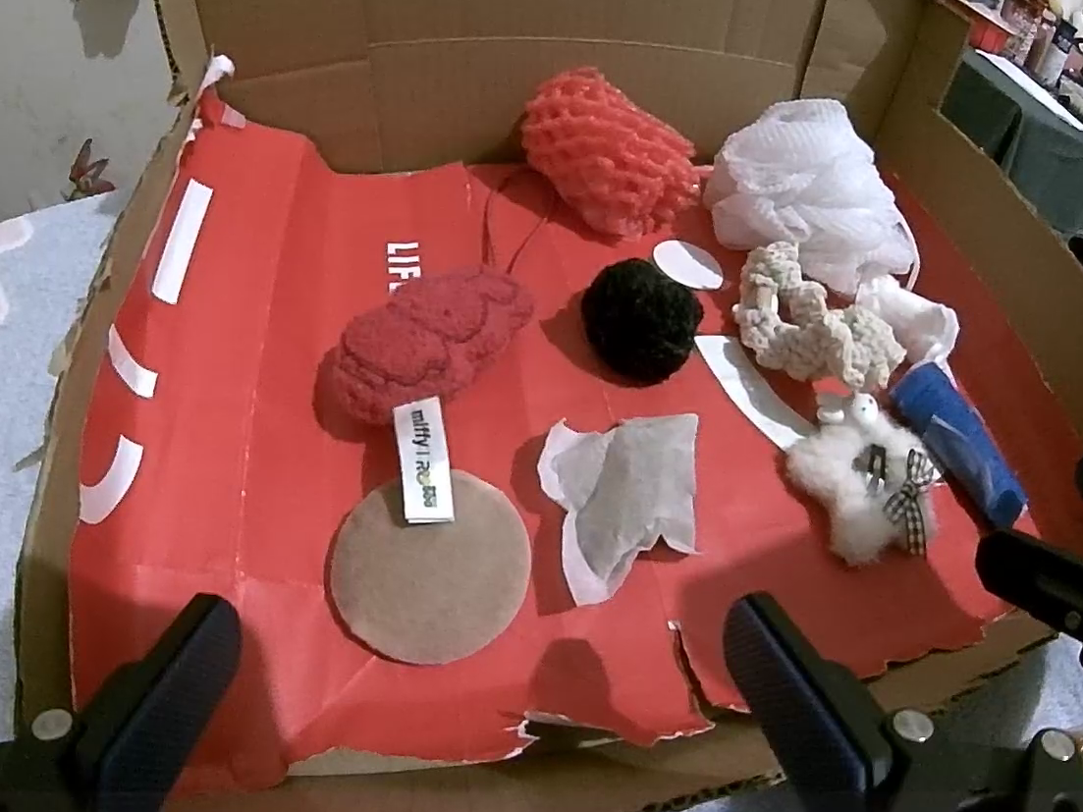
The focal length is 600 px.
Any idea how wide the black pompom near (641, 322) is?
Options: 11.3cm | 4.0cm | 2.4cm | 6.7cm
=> 4.0cm
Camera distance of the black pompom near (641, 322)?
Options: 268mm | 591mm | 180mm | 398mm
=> 180mm
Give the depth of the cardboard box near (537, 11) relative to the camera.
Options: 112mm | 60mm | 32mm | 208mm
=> 208mm
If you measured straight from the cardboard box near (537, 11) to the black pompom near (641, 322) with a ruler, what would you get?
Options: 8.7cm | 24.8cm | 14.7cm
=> 14.7cm
